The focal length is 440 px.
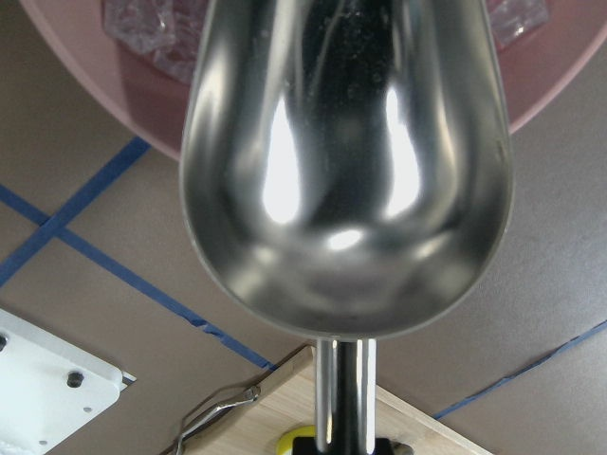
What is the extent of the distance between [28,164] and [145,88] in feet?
0.429

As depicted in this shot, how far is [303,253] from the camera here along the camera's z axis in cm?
10.2

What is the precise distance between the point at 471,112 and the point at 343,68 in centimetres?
3.4

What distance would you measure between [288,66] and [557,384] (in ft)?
1.603

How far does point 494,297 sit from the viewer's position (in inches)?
14.36

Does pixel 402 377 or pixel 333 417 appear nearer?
pixel 333 417

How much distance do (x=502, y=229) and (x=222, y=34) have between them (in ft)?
0.281

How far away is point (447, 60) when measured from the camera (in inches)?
3.92

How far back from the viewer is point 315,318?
0.106 metres

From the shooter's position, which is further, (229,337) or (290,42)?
(229,337)

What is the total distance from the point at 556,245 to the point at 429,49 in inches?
11.85

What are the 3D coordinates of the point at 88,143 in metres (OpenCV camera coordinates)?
(-0.120, -0.046, 0.244)

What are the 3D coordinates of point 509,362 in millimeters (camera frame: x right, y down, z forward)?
(197, 131, 420)

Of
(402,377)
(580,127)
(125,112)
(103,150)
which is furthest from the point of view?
(402,377)

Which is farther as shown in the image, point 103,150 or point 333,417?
point 103,150

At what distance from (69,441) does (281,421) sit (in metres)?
0.189

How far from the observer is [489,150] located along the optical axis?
107 millimetres

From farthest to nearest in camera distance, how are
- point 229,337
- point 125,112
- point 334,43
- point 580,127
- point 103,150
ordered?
point 229,337 → point 580,127 → point 103,150 → point 125,112 → point 334,43

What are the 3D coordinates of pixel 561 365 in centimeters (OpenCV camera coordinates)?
(25.5, 13.9, 43.6)

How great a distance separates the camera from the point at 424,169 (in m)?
0.100

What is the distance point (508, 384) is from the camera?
0.441 m

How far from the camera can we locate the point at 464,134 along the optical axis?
0.339 ft

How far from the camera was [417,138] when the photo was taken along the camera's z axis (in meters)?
0.099
